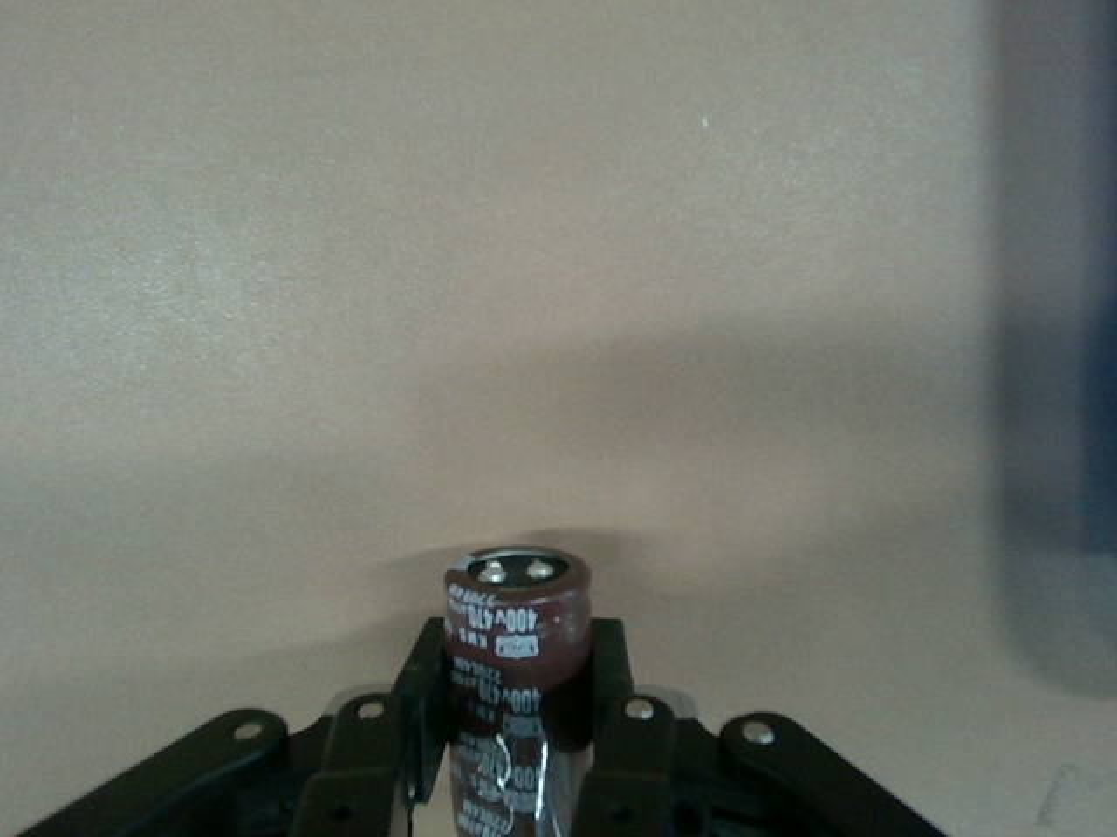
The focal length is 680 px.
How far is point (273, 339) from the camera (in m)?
0.161
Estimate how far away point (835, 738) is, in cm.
18.4
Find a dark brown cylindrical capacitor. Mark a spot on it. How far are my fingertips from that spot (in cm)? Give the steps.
Where the fingertips would meet: at (521, 681), depth ≈ 16.4 cm
Dark brown cylindrical capacitor: at (517, 600), depth ≈ 12.6 cm
Ahead = object depth - fingertip depth = 12.6 - 16.4 = -3.8 cm
Right of the fingertips ≈ 0.2 cm
Down from the fingertips ≈ -3.0 cm
Distance = sqrt(ahead^2 + right^2 + down^2) = sqrt((-3.8)^2 + 0.2^2 + (-3.0)^2) = 4.8 cm
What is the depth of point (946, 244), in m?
0.167
